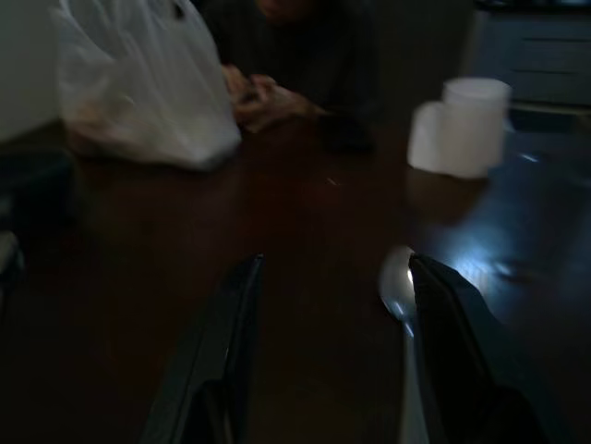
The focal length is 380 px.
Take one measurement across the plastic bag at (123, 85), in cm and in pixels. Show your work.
Real span ≈ 23.3 cm
Edge pixels: (58, 85), (225, 85)
Apparent span = 225 − 58 = 167 px
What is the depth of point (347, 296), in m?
0.301
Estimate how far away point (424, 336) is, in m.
0.096
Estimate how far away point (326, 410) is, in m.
0.216
